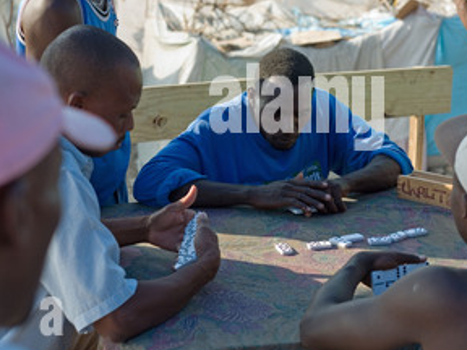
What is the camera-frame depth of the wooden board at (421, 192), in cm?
309.4
